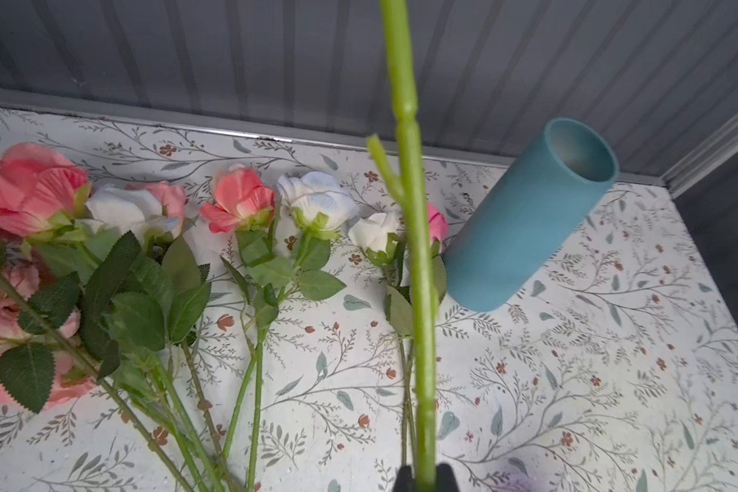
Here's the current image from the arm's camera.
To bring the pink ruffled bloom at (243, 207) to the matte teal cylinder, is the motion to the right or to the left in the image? right
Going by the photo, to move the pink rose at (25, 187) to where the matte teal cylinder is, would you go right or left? right
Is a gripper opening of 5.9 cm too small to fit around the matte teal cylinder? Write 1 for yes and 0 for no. 1
